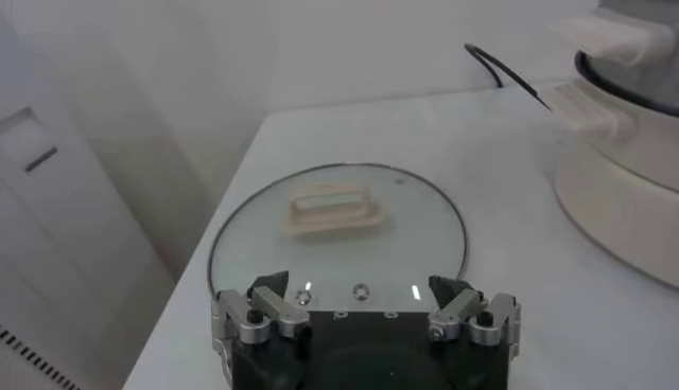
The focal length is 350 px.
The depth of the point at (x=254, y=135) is 725 millimeters.
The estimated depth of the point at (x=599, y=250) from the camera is 337 millimeters.
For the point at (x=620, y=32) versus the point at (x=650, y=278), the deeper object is the point at (x=650, y=278).
